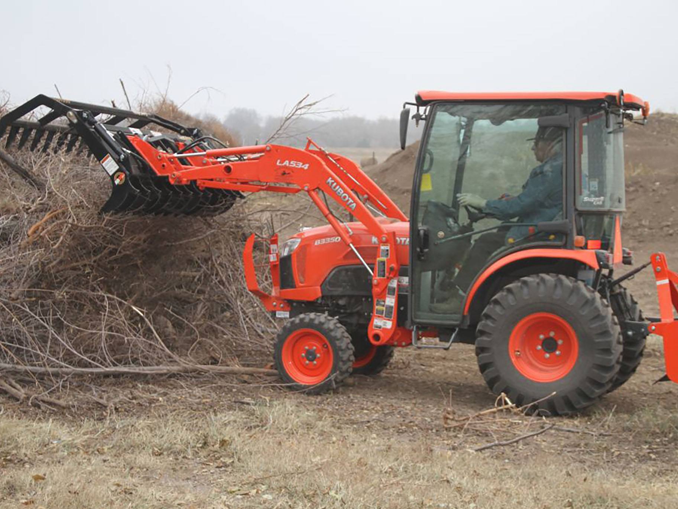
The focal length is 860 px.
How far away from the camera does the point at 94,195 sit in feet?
25.7

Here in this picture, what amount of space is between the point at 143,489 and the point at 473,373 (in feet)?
14.1

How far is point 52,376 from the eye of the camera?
23.8 ft

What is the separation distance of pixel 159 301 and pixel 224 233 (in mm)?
1034

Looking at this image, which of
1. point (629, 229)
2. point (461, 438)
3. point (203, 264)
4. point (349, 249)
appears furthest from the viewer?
point (629, 229)

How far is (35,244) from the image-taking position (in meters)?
7.54

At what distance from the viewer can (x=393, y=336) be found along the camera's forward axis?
23.6 ft

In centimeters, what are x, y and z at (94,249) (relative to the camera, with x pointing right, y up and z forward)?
(-221, 4, 784)

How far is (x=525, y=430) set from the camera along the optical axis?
5.94 metres

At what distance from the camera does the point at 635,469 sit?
5.14 meters

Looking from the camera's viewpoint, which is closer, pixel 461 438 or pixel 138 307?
pixel 461 438

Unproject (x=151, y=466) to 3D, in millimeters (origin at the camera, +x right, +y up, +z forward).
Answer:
(-1105, -1242, 5085)

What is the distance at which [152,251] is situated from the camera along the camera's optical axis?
8348mm

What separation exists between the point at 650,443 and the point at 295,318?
3044 millimetres

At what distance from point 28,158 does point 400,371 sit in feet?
13.7

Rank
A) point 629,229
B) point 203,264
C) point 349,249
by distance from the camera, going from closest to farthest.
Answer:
point 349,249
point 203,264
point 629,229

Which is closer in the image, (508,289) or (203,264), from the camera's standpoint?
(508,289)

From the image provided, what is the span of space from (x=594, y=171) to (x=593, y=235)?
483 millimetres

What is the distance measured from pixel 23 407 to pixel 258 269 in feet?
11.2

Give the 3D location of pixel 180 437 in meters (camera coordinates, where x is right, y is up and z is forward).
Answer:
(-1.02, -1.18, 5.58)

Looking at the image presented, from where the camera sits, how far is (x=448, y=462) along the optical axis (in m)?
5.07

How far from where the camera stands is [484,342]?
647 cm

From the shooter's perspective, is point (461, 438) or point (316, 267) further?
point (316, 267)
